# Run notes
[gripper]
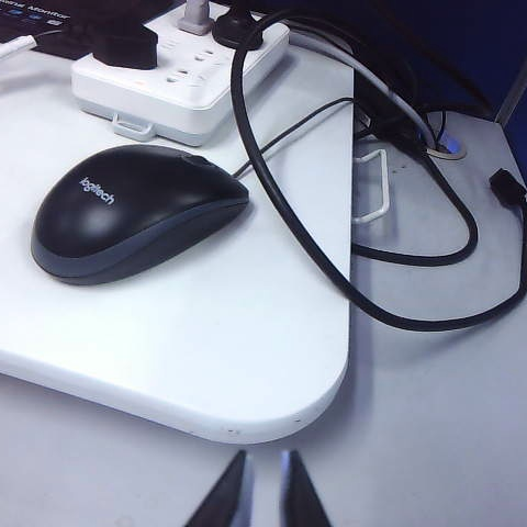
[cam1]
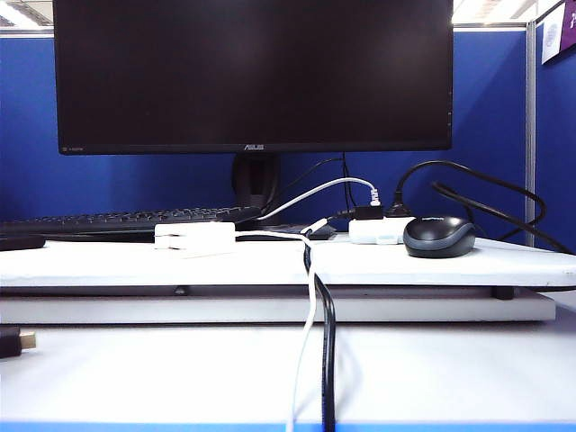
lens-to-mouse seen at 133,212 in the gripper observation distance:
21.6 cm
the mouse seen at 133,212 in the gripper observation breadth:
6.0 cm
